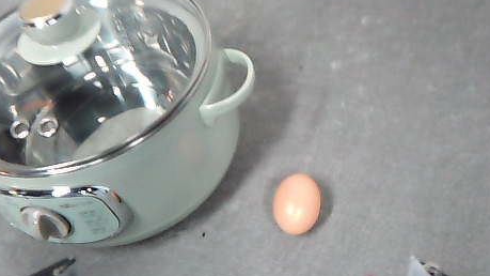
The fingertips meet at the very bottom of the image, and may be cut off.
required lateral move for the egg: Right.
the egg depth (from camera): 0.420 metres.
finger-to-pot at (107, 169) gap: 0.254 metres.
